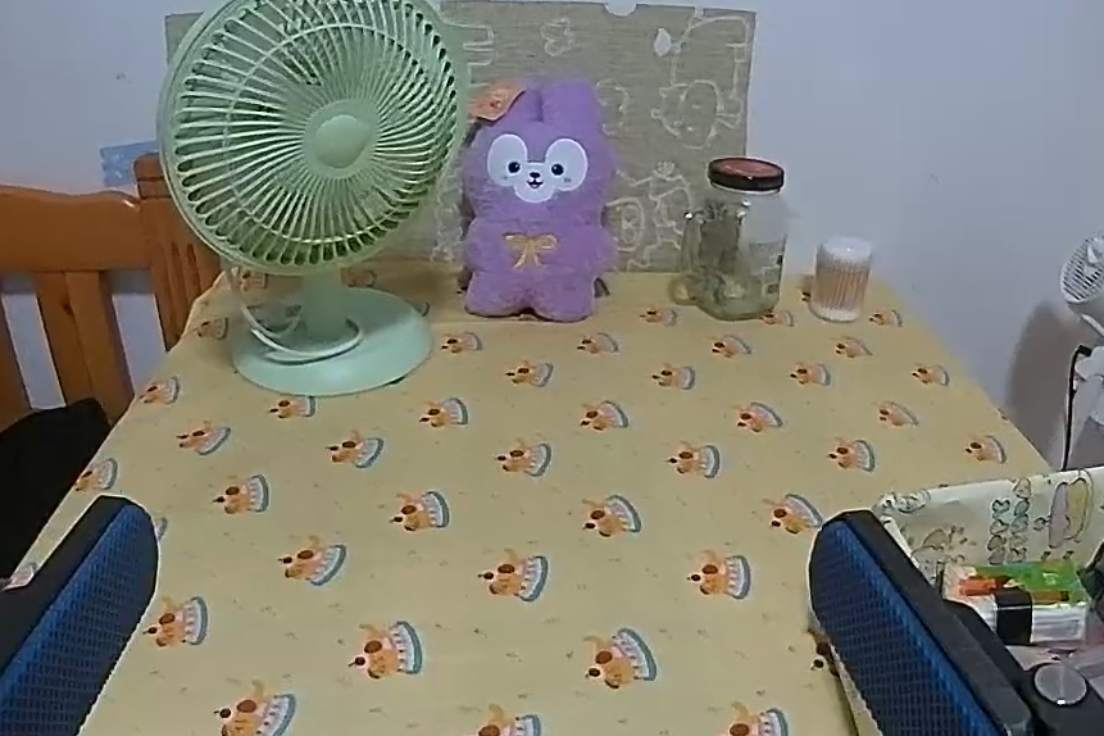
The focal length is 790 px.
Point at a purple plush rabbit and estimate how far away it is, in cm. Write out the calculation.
Position in the image: (536, 172)
Endpoints: (539, 83), (539, 314)
Size in pixels = 314 - 83 = 231 px
True size: about 21.8 cm
Depth = focal length * true size / size in pixels = 790 * 21.8 / 231 = 74.6 cm
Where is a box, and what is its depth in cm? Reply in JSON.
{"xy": [1028, 518], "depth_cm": 31.6}
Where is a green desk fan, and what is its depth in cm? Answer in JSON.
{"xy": [309, 96], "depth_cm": 48.7}
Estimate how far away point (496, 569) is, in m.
0.427
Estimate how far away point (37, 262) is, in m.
0.795
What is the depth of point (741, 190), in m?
0.676
